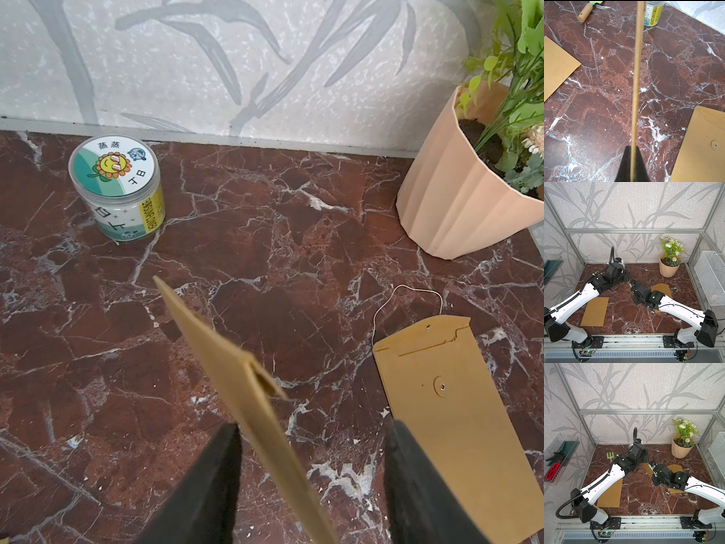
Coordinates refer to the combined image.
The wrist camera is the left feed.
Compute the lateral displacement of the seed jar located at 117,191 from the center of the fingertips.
199 mm left
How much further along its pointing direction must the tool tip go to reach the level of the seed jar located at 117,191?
roughly 264 mm
